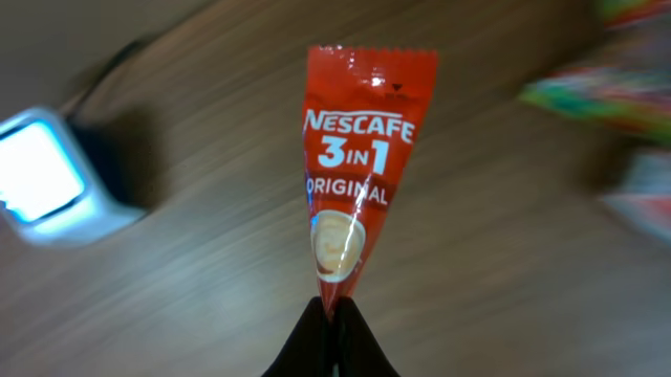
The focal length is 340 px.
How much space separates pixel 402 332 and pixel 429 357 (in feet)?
0.107

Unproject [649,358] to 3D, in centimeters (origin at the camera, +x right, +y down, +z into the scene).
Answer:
(26.4, 14.3, 28.1)

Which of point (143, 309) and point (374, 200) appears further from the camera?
point (143, 309)

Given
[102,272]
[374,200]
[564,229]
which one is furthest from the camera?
[102,272]

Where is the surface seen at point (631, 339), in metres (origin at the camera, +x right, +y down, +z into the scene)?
(0.252, 0.129, 0.284)

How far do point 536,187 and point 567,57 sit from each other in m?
0.122

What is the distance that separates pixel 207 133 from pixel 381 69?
30.8 centimetres

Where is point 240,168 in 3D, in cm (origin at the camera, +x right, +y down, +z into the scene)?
(-9.6, -2.0, 35.5)

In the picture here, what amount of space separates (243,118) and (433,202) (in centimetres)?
21.0

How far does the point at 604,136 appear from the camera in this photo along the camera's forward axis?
0.296 metres

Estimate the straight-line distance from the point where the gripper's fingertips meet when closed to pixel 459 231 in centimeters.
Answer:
24.8

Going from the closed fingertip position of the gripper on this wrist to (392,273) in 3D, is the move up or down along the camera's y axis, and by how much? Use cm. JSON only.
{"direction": "down", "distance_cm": 4.7}

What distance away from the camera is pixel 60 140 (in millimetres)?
313

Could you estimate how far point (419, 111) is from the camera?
92mm

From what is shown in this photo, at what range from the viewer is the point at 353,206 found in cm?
8.8

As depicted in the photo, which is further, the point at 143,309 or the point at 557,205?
the point at 143,309

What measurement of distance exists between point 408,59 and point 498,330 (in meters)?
0.294

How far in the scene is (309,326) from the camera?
73 mm

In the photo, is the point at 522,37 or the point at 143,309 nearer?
the point at 522,37

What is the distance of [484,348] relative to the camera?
30.4 centimetres

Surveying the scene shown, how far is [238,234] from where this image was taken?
1.153 feet

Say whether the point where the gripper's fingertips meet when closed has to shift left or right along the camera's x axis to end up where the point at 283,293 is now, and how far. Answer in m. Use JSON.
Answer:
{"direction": "left", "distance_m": 0.049}

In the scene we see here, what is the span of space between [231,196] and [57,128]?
0.170 meters

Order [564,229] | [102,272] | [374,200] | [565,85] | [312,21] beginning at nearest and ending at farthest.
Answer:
[374,200], [565,85], [564,229], [312,21], [102,272]

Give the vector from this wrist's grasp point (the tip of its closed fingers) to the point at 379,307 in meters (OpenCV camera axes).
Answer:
(0.044, 0.079, 0.228)

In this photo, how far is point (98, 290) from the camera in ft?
1.242

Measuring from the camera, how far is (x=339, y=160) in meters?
0.090
